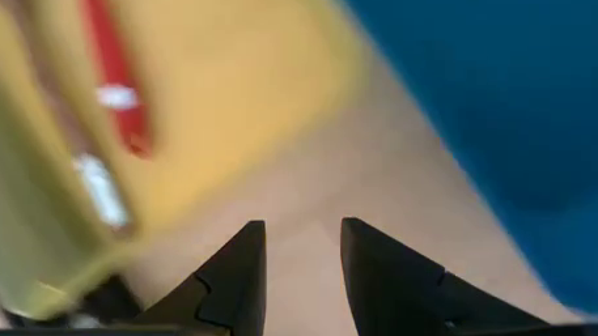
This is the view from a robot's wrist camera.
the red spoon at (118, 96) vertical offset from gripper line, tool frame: up 1 cm
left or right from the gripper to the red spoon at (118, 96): left
